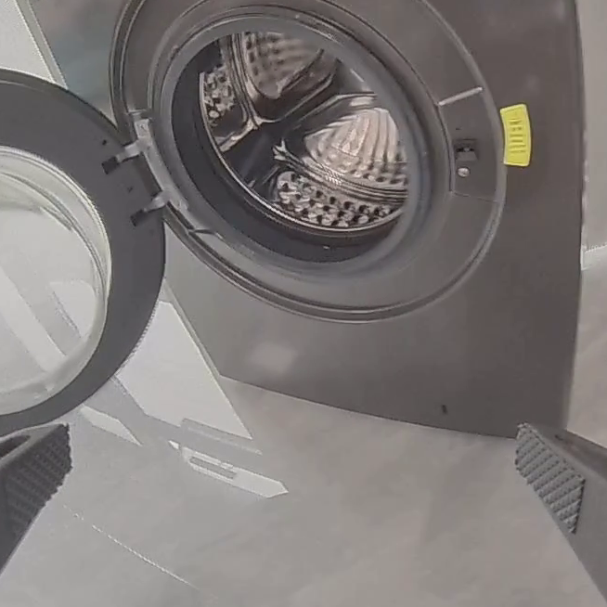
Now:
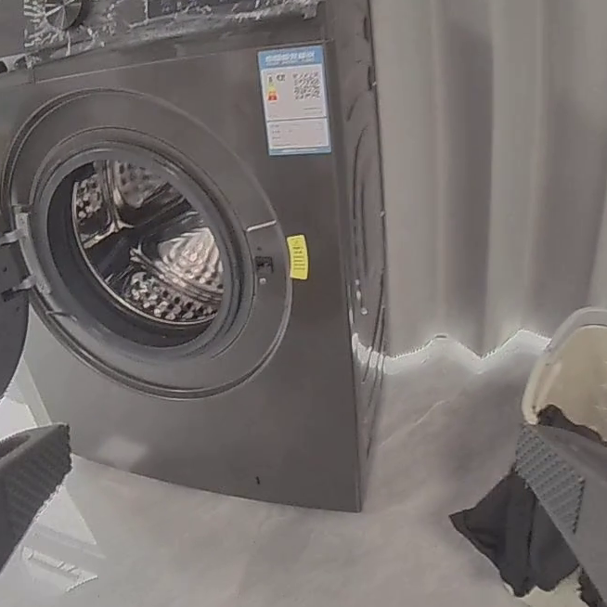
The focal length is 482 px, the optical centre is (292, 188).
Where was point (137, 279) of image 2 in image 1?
[285, 181]
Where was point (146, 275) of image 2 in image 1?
[294, 175]
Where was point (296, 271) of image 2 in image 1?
[513, 155]
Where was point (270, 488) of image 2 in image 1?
[457, 417]
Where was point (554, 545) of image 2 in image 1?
out of view
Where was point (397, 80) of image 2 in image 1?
out of view
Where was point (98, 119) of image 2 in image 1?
out of view
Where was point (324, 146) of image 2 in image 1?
out of view
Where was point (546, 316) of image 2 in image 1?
out of view
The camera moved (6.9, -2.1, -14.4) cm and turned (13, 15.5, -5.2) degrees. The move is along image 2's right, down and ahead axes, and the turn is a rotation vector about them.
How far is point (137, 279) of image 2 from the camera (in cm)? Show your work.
Match in image 1: (285, 181)
Lens distortion: small
With the camera's turn undone = (285, 181) rotated by (-13, -15.5, 5.2) degrees = (144, 288)
Parallax in y = 288 − 279 = 9 px, too small to triangulate
Estimated depth ≈ 83.7 cm
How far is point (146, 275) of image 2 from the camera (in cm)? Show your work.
Match in image 1: (294, 175)
Lens distortion: small
With the camera's turn undone = (294, 175) rotated by (-13, -15.5, 5.2) degrees = (155, 282)
Parallax in x = 155 − 146 = 9 px, too small to triangulate
Estimated depth ≈ 86.0 cm
